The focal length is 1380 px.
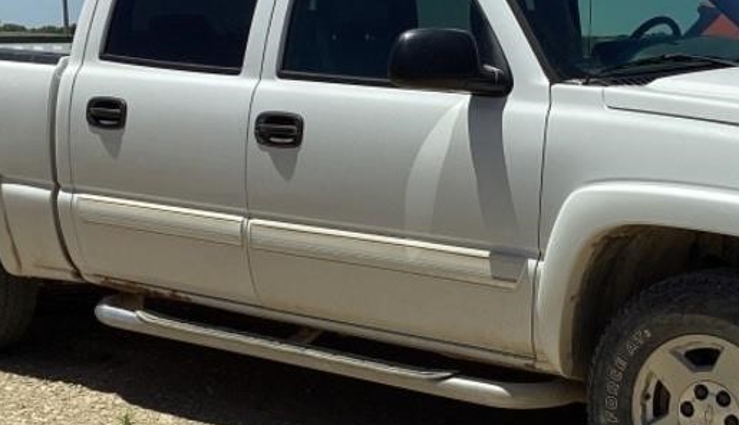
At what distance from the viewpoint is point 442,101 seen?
4.59 m

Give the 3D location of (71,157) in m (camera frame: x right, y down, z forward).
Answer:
(-1.19, -0.22, 5.67)

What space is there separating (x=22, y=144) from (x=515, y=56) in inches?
93.5

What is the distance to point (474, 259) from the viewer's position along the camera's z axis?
4.51m

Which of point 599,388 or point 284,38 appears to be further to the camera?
point 284,38

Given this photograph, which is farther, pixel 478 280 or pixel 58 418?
pixel 58 418

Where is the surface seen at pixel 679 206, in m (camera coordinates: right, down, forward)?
(0.91, -0.02, 3.97)

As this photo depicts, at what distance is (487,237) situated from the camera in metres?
4.47

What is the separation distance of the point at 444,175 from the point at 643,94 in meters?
0.74

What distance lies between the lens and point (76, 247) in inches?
227

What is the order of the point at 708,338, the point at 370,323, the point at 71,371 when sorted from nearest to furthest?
1. the point at 708,338
2. the point at 370,323
3. the point at 71,371

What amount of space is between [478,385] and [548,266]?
0.54 meters

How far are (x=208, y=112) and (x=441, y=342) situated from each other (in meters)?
1.25

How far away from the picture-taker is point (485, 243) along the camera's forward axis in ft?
14.7

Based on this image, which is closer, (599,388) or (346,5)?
(599,388)

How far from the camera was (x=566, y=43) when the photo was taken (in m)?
4.53

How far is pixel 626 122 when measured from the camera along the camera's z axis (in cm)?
415

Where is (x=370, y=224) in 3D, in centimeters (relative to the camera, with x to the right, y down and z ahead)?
(1, 4, 475)

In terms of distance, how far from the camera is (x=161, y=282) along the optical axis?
5532mm

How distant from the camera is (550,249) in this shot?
4.30m

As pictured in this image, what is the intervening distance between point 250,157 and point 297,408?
4.19 feet

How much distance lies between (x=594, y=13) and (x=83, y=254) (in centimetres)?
237

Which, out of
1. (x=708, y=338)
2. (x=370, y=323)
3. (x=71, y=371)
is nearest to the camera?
(x=708, y=338)
